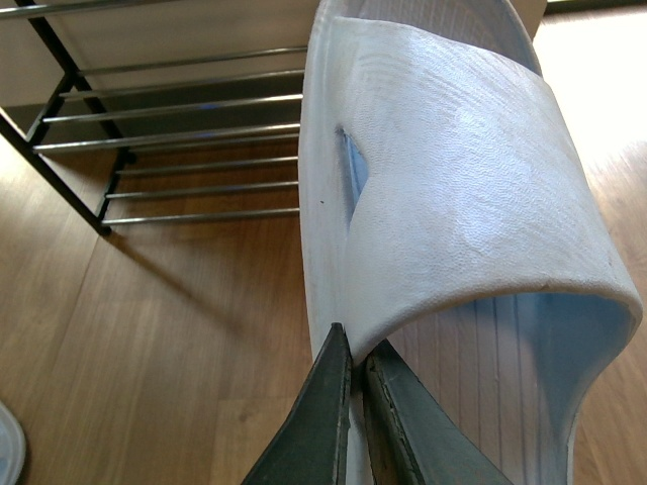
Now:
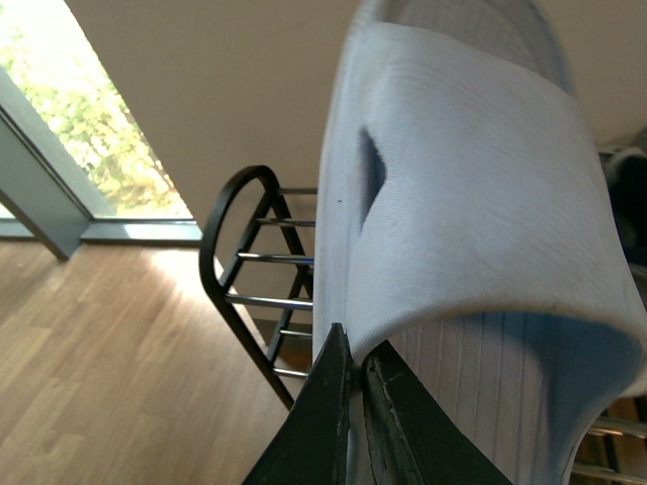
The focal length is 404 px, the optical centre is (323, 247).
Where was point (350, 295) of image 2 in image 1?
moved
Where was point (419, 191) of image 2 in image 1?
moved
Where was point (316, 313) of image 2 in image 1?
moved
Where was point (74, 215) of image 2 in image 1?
out of view
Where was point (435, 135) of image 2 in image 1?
moved
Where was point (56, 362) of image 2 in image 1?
out of view
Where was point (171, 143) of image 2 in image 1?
out of view
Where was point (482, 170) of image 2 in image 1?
moved
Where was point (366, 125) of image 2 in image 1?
moved
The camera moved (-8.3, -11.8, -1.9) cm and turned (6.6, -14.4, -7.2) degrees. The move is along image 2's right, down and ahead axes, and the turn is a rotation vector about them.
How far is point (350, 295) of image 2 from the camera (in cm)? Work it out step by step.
Match in image 1: it moved, so can't triangulate
Estimated depth ~ 8.8 cm
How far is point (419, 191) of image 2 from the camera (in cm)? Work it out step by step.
Match in image 1: it moved, so can't triangulate
Estimated depth ~ 8.6 cm
